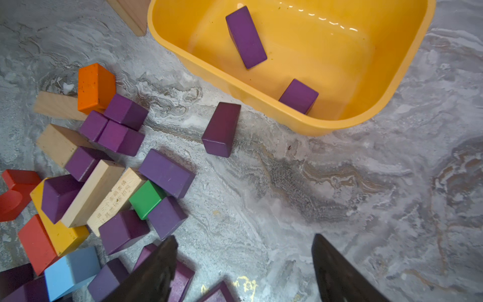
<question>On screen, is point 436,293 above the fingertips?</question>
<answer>No</answer>
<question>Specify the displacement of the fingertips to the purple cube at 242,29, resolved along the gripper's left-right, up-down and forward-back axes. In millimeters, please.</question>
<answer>Left by 1mm, up by 116mm and forward by 187mm</answer>
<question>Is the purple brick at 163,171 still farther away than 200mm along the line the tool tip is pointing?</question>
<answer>No</answer>
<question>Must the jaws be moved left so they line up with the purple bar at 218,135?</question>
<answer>Yes</answer>
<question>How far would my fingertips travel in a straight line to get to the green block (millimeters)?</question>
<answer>144mm</answer>
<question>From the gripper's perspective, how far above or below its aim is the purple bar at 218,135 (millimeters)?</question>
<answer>Up by 16mm</answer>
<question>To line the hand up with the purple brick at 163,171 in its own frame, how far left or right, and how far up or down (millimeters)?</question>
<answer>Left by 91mm and down by 22mm</answer>
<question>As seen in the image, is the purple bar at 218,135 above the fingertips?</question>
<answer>Yes</answer>
